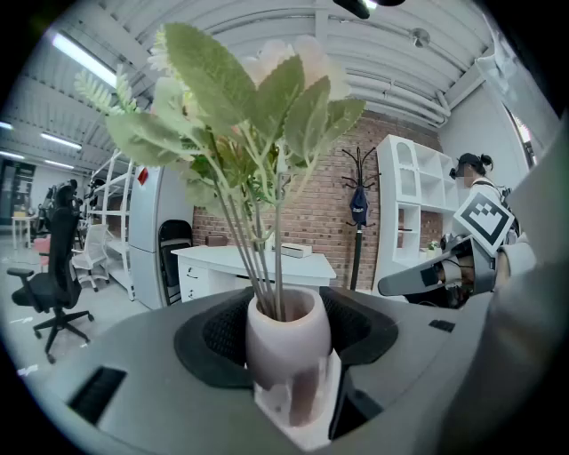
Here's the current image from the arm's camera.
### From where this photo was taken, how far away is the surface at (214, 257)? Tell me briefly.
The distance between the lens and the surface at (214, 257) is 3.1 ft.

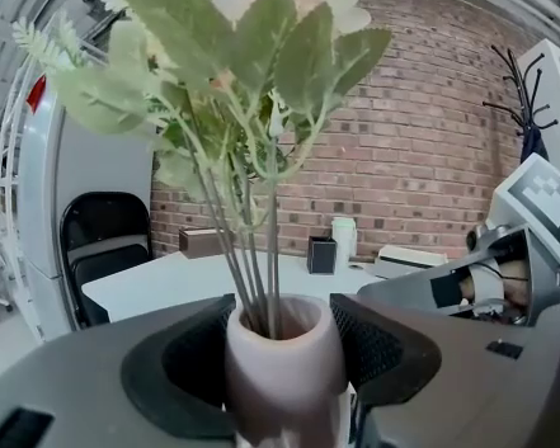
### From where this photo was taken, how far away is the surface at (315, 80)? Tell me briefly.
The distance between the lens and the surface at (315, 80) is 0.2 ft.

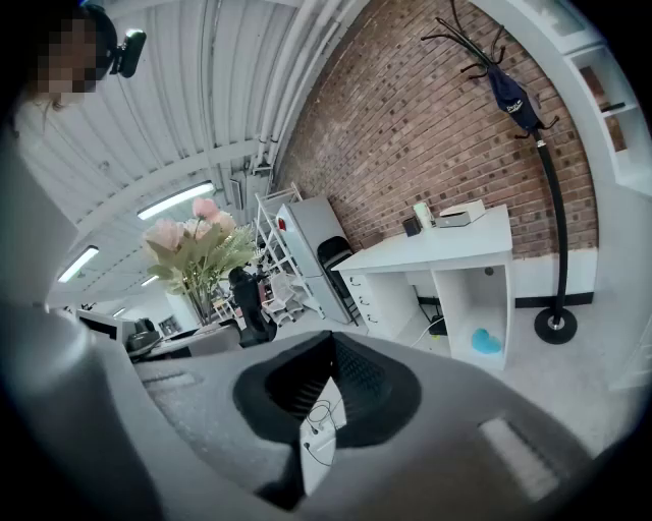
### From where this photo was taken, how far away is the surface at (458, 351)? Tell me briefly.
The distance between the lens and the surface at (458, 351) is 2.3 ft.

